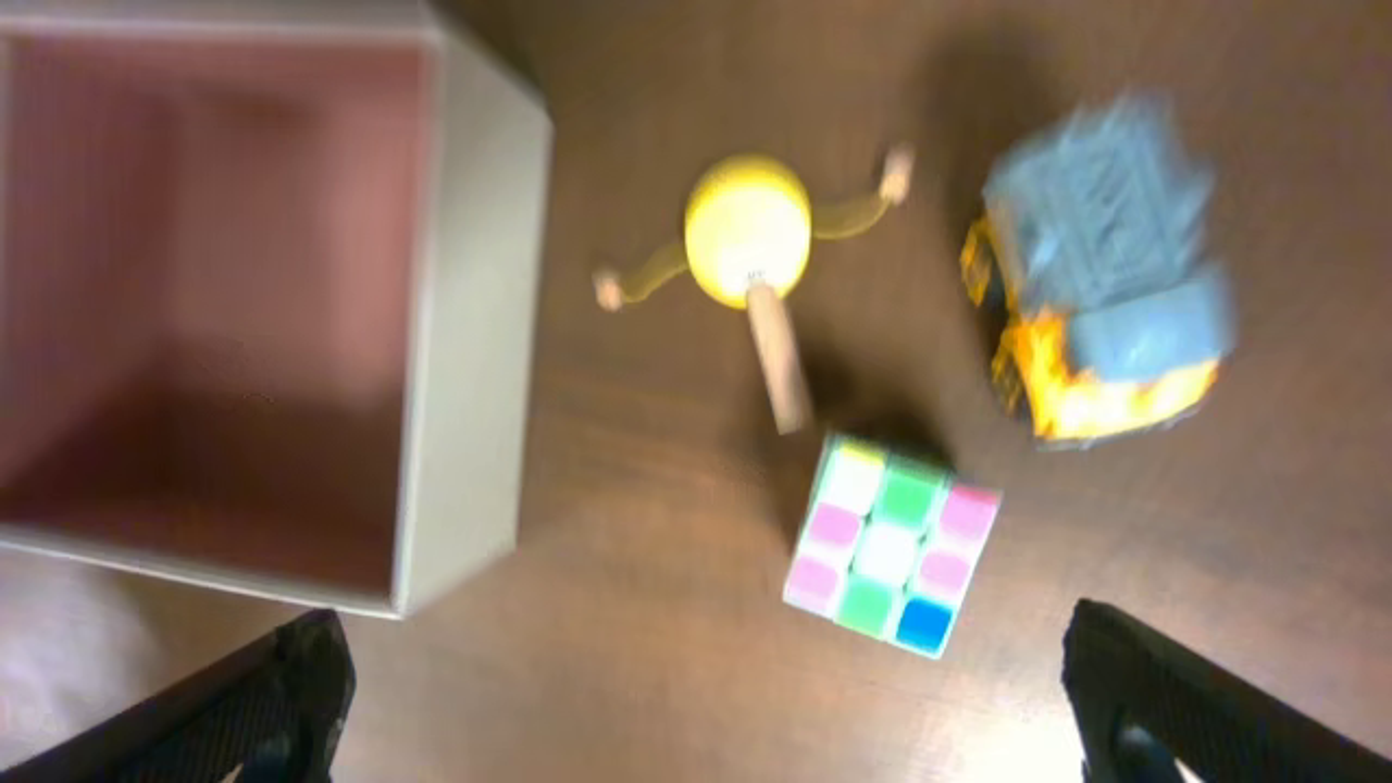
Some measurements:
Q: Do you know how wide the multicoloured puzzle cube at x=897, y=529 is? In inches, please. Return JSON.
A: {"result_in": 2.2}
